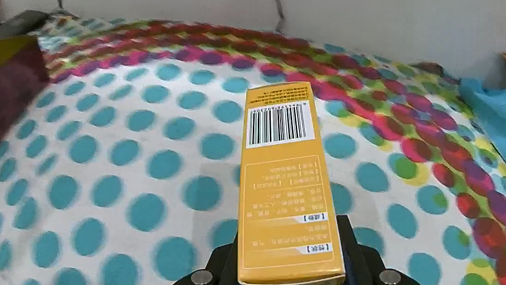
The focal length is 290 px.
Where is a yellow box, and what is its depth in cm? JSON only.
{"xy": [291, 261], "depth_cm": 7.4}
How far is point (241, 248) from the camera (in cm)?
7.8
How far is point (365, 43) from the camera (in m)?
0.320
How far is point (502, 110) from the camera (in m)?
0.225
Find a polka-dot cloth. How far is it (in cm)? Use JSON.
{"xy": [111, 186], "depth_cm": 15.2}
